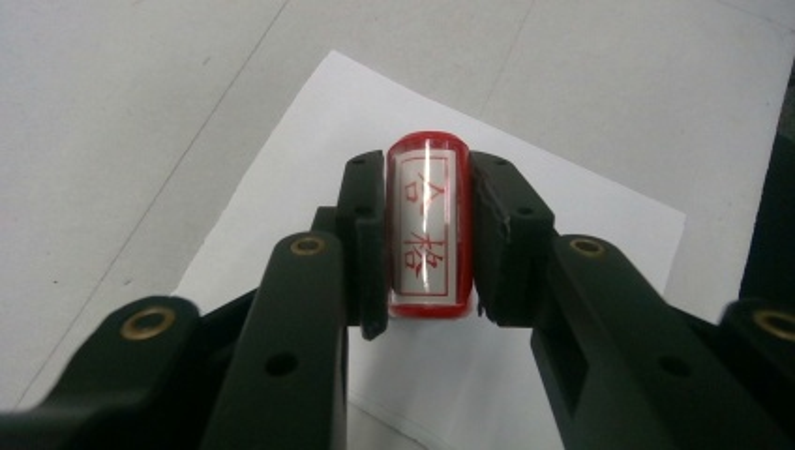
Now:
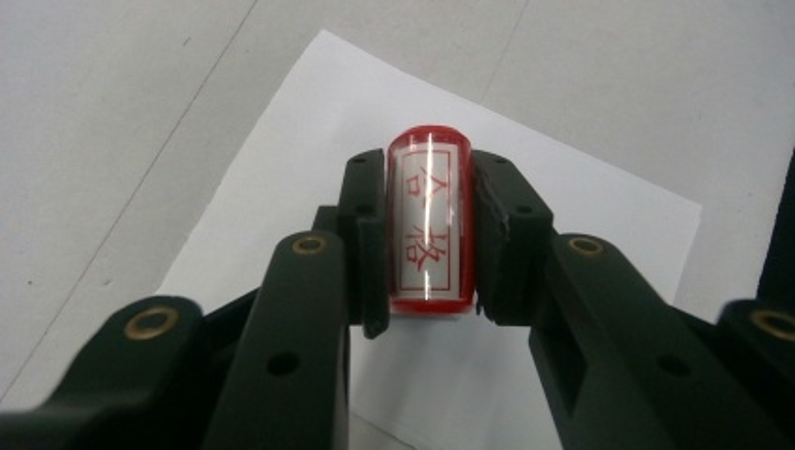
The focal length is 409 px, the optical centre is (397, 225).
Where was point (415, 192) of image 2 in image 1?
[413, 198]
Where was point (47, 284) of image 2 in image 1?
[71, 283]
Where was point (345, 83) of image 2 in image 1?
[353, 99]
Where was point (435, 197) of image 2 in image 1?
[433, 204]
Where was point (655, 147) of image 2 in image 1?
[641, 159]
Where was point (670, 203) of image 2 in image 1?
[656, 211]
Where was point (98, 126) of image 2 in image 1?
[123, 137]
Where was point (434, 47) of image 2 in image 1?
[435, 67]
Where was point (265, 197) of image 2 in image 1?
[277, 204]
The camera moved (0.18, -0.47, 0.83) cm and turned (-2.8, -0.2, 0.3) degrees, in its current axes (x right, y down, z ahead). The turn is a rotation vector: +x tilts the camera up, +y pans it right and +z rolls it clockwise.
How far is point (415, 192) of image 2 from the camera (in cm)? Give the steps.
In image 1: (413, 198)
Lens distortion: small
With the camera's turn undone = (413, 198) rotated by (2.8, 0.2, -0.3) degrees = (414, 178)
Parallax in y = 178 − 192 = -14 px
Pixels from centre = 178 − 225 = -47 px
Depth = (focal length × move down − pixels from centre × move ahead) / parallax = (409 × (-0.47) − (-47) × 0.83) / (-14) = (-192.23 − (-39.01)) / (-14) = -153.22 / (-14) = 10.9 cm
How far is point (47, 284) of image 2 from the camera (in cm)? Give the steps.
In image 1: (71, 283)
Lens distortion: small
With the camera's turn undone = (71, 283) rotated by (2.8, 0.2, -0.3) degrees = (75, 264)
Parallax in x = 75 − 47 = 28 px
Pixels from centre = 75 − 397 = -322 px
Depth = (focal length × move right − pixels from centre × move ahead) / parallax = (409 × 0.18 − (-322) × 0.83) / 28 = (73.62 − (-267.26)) / 28 = 340.88 / 28 = 12.2 cm
